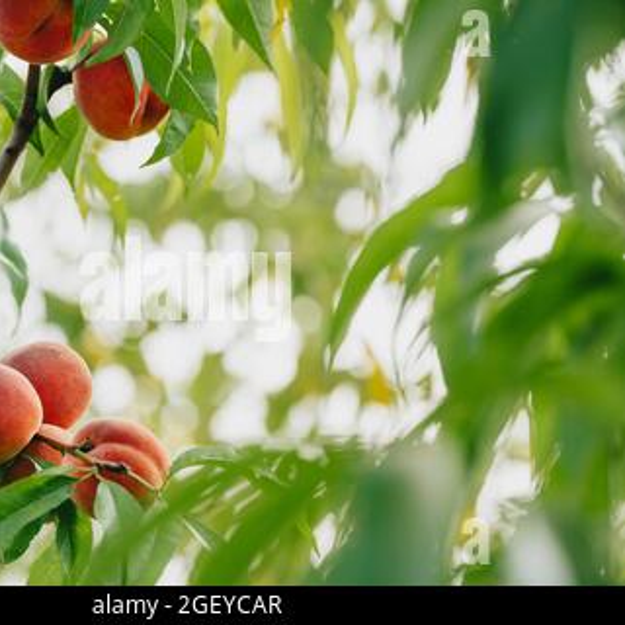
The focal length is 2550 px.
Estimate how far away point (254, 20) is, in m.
1.532
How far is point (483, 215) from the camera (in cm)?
99.1
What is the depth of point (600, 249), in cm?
103.9
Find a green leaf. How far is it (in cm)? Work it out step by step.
Position in the image: (395, 245)
Endpoints: (329, 344), (467, 163)
Span in the image = √((467 − 329)² + (344 − 163)²) = 228 px
True span ≈ 10.3 cm
Distance = focal length × true span / span in the image = 2550 × 10.3 / 228 = 115.2 cm
